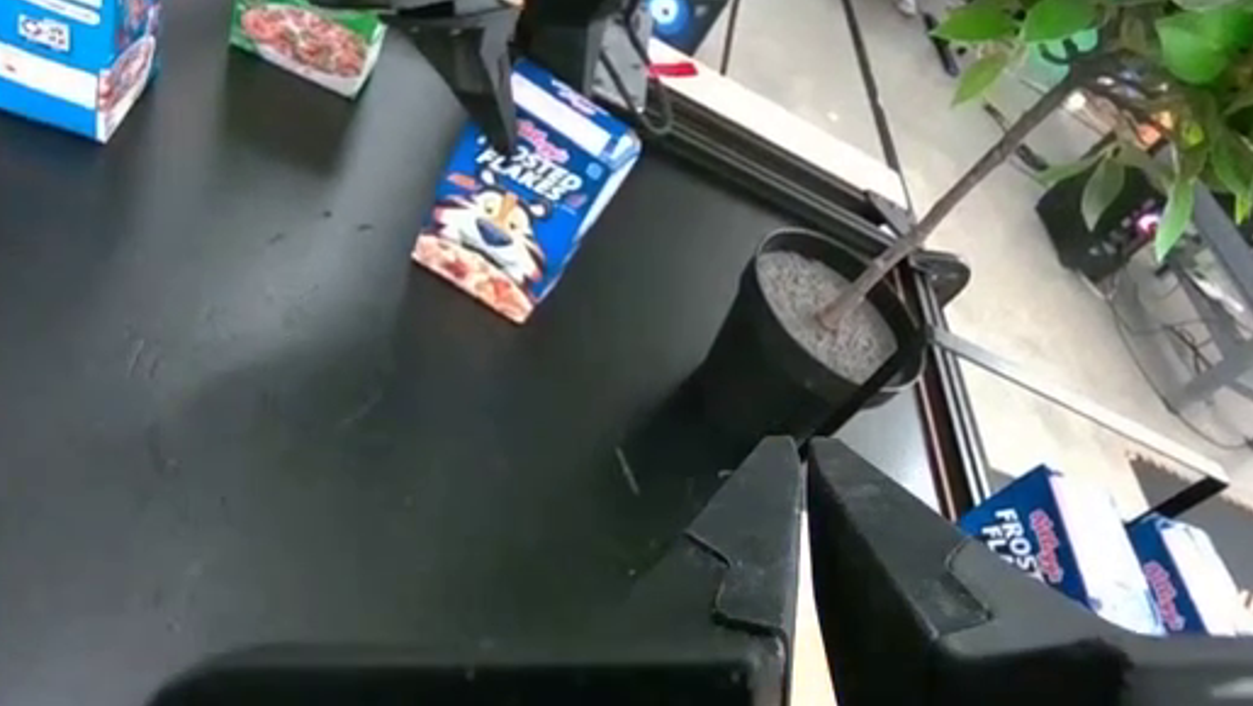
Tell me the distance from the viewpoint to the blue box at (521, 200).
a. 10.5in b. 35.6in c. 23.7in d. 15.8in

d

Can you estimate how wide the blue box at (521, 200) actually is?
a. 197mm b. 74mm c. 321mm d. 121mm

b

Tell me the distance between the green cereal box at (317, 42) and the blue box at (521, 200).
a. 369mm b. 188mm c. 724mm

b

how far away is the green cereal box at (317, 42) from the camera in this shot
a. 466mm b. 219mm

a

